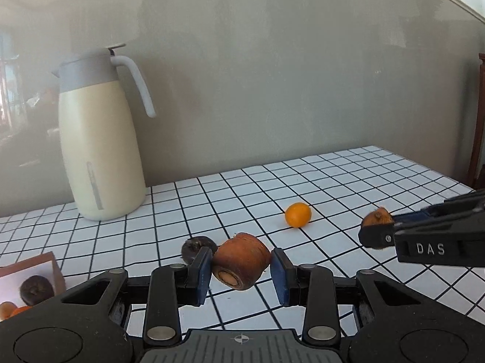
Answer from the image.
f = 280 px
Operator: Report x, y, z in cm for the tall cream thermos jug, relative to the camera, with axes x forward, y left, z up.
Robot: [35.5, 21.3, 8.9]
